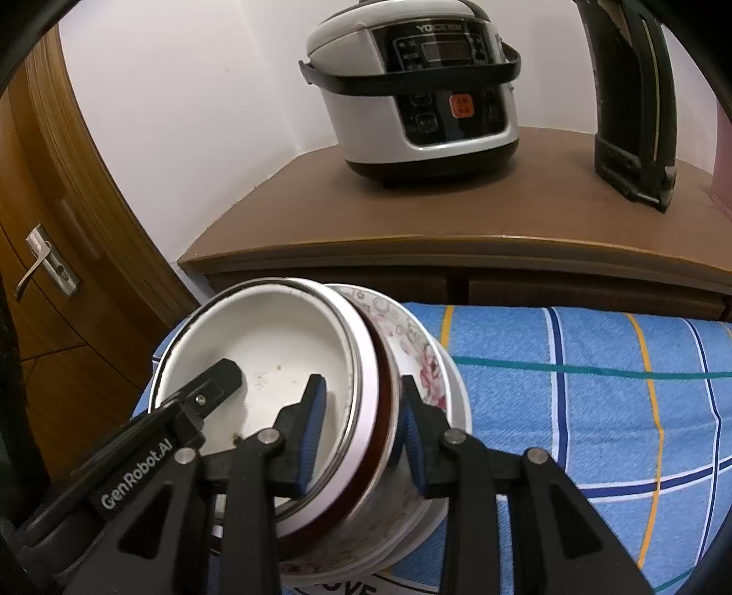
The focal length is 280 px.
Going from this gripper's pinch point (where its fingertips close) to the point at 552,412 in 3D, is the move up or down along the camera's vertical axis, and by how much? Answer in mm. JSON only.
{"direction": "down", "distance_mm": 21}

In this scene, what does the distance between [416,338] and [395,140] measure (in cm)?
17.6

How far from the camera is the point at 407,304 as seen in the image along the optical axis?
0.22 m

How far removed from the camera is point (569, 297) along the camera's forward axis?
18.3cm

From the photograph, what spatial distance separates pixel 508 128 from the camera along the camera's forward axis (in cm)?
19.6

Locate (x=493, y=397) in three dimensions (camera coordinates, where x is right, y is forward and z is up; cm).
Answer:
(8.1, 14.8, -5.0)

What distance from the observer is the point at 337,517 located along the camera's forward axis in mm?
65

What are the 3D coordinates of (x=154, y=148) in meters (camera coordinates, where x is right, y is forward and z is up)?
(-0.291, 0.271, 0.238)

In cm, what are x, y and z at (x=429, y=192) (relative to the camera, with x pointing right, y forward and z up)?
(7.0, 24.8, 11.8)

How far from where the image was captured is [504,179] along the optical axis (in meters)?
0.23

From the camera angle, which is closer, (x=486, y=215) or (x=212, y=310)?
(x=212, y=310)

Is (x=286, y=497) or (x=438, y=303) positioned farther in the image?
(x=438, y=303)

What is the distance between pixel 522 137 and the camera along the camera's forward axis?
0.32m

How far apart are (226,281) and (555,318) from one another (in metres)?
0.37

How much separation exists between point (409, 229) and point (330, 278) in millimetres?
94

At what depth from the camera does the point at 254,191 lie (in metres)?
0.46

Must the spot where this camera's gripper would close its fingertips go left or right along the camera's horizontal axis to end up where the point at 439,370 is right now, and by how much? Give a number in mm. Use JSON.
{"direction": "right", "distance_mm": 36}

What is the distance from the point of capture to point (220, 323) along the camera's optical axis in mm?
135

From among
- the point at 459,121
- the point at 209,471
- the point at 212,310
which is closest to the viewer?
the point at 209,471

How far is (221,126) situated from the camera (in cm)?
36.9

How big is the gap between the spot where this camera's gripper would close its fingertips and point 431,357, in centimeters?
3.8

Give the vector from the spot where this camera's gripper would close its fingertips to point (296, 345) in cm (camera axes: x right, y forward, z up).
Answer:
(-3.2, 1.2, 2.0)

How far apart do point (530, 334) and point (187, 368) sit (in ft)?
0.70

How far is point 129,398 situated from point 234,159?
52.2 centimetres

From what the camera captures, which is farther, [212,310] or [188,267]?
[188,267]

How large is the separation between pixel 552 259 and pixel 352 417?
0.603ft

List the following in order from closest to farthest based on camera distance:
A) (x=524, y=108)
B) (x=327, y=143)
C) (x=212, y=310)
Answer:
(x=212, y=310) → (x=524, y=108) → (x=327, y=143)
